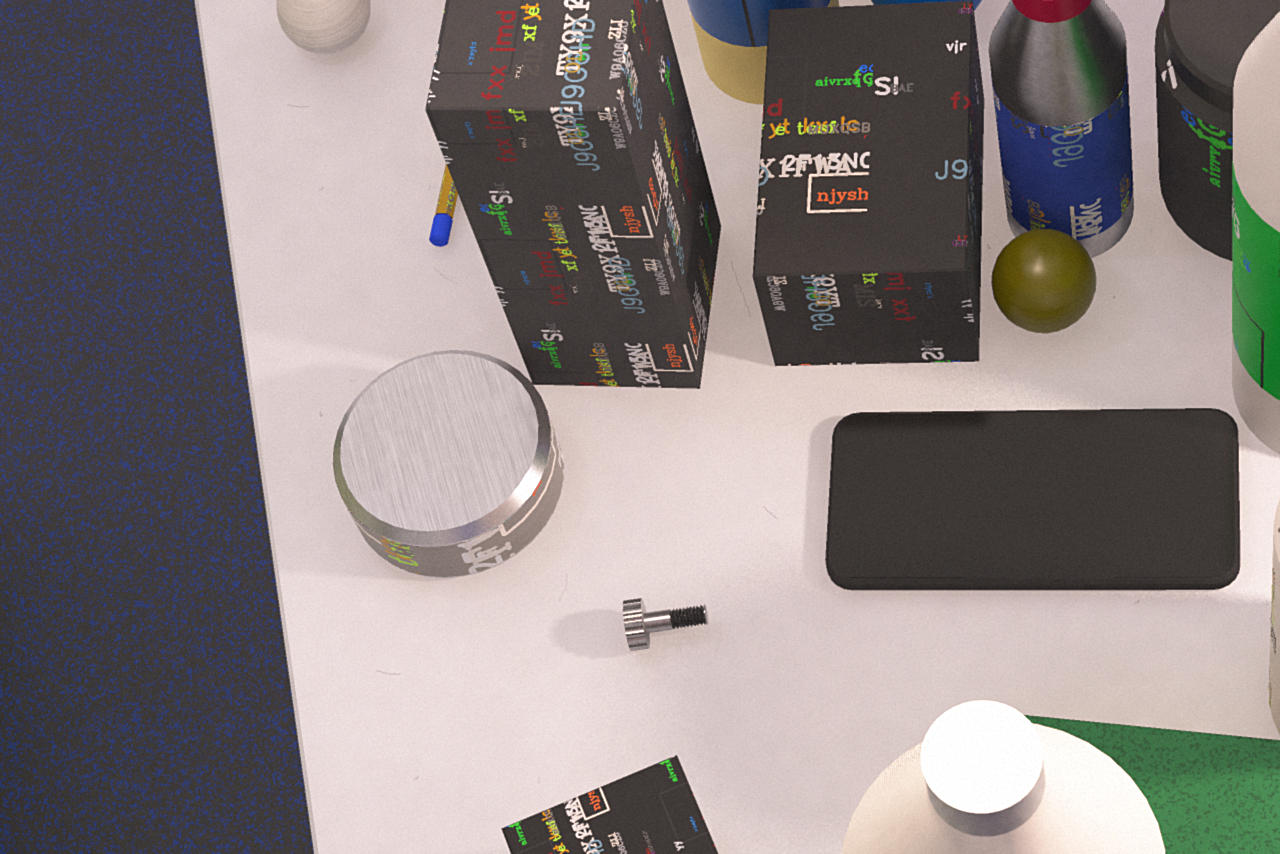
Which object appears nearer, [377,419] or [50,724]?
[377,419]

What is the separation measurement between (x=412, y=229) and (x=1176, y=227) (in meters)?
0.308

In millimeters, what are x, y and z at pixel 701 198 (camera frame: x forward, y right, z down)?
(1172, 24, -88)

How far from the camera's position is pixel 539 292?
3.709 ft

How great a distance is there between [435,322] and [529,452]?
0.335 feet

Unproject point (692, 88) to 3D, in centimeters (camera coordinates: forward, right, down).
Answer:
(125.2, 2.2, -14.0)

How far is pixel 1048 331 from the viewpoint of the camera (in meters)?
1.151

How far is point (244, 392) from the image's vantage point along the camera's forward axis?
2.016 meters

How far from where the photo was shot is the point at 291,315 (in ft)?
4.035

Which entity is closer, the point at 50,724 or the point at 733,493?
the point at 733,493

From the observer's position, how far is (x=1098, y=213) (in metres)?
1.155

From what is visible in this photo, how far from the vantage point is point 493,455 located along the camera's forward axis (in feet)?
3.742

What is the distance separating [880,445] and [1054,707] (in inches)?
4.87

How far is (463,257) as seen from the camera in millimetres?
1230

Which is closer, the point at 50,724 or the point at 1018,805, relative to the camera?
the point at 1018,805

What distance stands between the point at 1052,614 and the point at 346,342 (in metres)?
0.309

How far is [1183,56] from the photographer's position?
3.559 ft

